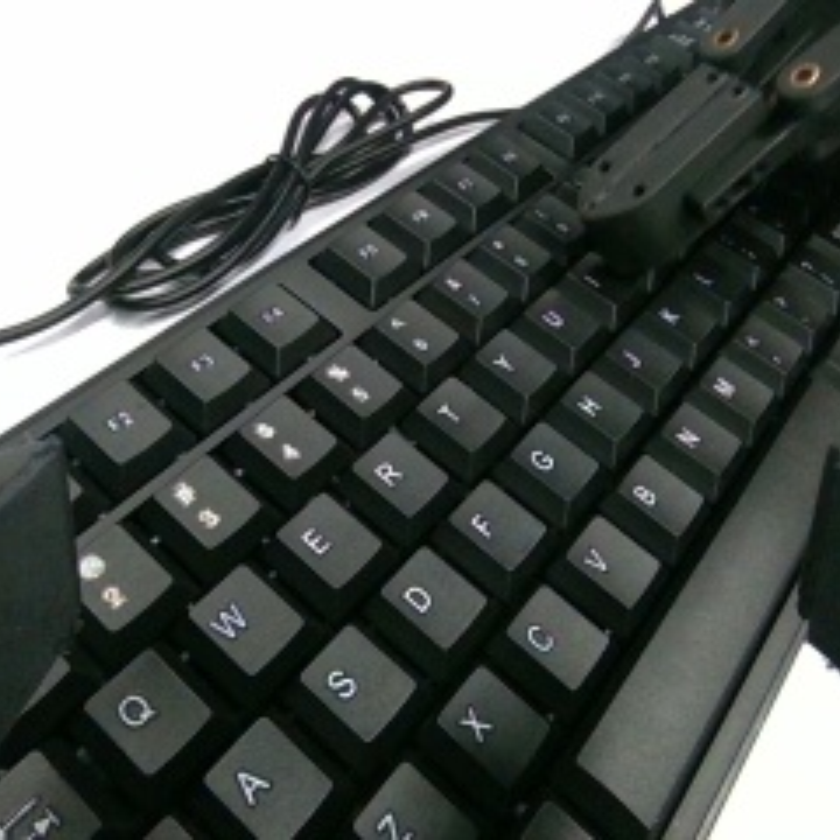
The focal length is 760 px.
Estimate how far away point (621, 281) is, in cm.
17.9
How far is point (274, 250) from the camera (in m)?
0.20
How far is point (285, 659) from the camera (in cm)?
11.7
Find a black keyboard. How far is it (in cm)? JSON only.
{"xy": [446, 467], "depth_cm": 14.5}
